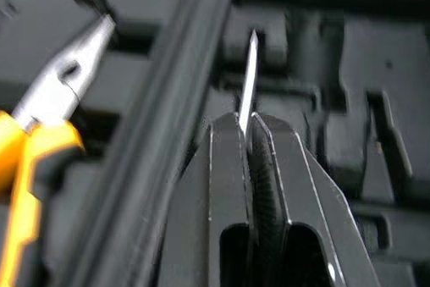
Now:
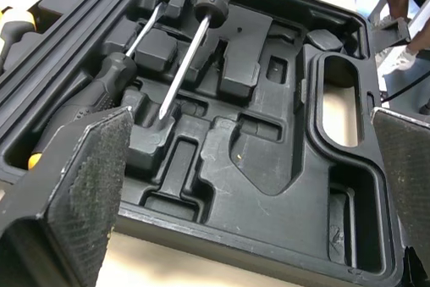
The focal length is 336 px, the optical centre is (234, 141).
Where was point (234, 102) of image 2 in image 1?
[429, 209]
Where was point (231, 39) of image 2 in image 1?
[384, 87]
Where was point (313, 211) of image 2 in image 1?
out of view
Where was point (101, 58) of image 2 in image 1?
hidden
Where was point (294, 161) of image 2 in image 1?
out of view
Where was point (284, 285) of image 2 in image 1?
out of view
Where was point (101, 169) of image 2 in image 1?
out of view
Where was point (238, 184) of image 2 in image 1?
out of view
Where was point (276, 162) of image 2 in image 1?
out of view
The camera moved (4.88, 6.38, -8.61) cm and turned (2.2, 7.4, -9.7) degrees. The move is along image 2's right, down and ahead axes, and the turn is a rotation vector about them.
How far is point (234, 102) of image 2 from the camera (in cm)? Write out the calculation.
Match in image 1: (429, 209)
Lens distortion: small
With the camera's turn undone = (429, 209) rotated by (-2.2, -7.4, 9.7) degrees = (362, 245)
Disparity in y = 245 - 102 = 143 px
Pixels from centre = 245 - 141 = 104 px
Depth = (focal length * move down - pixels from centre * move ahead) / disparity = (336 * 6.38 - 104 * (-8.61)) / 143 = (2143.68 - (-895.44)) / 143 = 3039.12 / 143 = 21.3 cm
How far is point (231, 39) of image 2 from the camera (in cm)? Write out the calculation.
Match in image 1: (384, 87)
Lens distortion: small
With the camera's turn undone = (384, 87) rotated by (-2.2, -7.4, 9.7) degrees = (340, 123)
Disparity in x = 340 - 231 = 109 px
Pixels from centre = 340 - 234 = 106 px
Depth = (focal length * move right - pixels from centre * move ahead) / disparity = (336 * 4.88 - 106 * (-8.61)) / 109 = (1639.68 - (-912.66)) / 109 = 2552.34 / 109 = 23.4 cm
